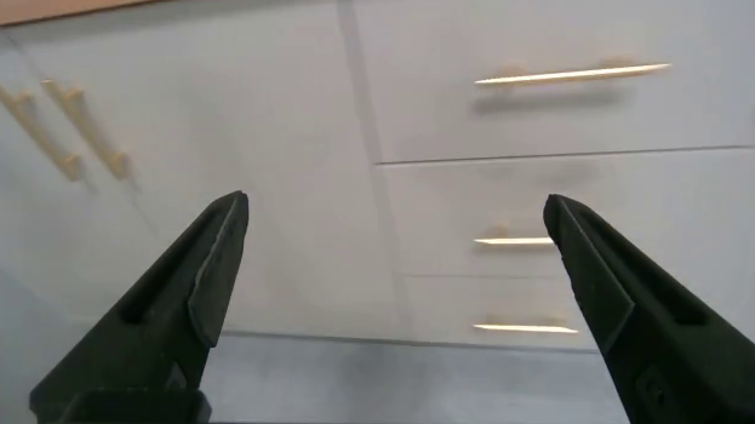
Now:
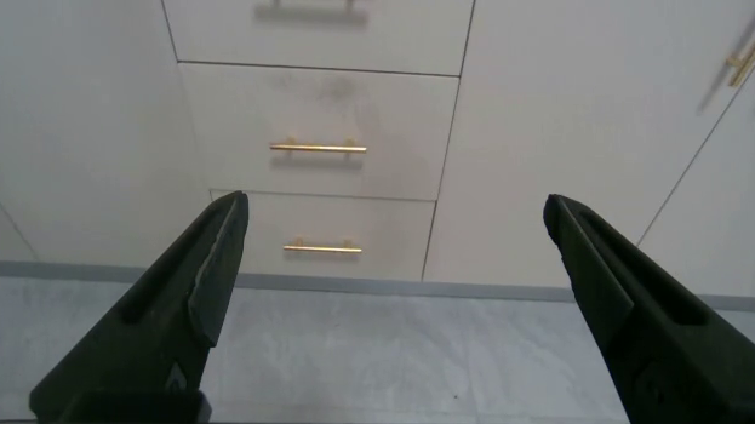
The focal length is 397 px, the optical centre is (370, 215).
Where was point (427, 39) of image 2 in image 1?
[706, 108]
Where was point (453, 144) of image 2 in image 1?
[716, 217]
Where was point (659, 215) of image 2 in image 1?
out of view
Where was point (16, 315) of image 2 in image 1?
[221, 387]
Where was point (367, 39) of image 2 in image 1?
[619, 119]
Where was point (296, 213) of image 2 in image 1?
[494, 293]
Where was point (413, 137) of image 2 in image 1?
[659, 214]
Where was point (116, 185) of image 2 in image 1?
[308, 278]
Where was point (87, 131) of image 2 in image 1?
[284, 236]
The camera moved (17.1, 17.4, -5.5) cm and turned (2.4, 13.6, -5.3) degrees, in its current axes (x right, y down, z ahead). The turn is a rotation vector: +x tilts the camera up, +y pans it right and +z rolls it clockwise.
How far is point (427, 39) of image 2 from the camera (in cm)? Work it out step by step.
In image 1: (706, 108)
Lens distortion: small
Corrected for the turn = (706, 108) rotated by (-2.4, -13.6, 5.3) degrees = (573, 163)
Shift in x = 573 − 427 = 146 px
Pixels from centre = 573 − 370 = 203 px
Depth = (focal length × move right − pixels from centre × move ahead) ÷ shift = (397 × 17.1 − 203 × (-5.5)) ÷ 146 = (6788.7 − (-1116.5)) ÷ 146 = 7905.2 ÷ 146 = 54.1 cm
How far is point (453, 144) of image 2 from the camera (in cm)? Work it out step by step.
In image 1: (716, 217)
Lens distortion: small
Corrected for the turn = (716, 217) rotated by (-2.4, -13.6, 5.3) degrees = (575, 255)
Shift in x = 575 − 453 = 122 px
Pixels from centre = 575 − 370 = 205 px
Depth = (focal length × move right − pixels from centre × move ahead) ÷ shift = (397 × 17.1 − 205 × (-5.5)) ÷ 122 = (6788.7 − (-1127.5)) ÷ 122 = 7916.2 ÷ 122 = 64.9 cm
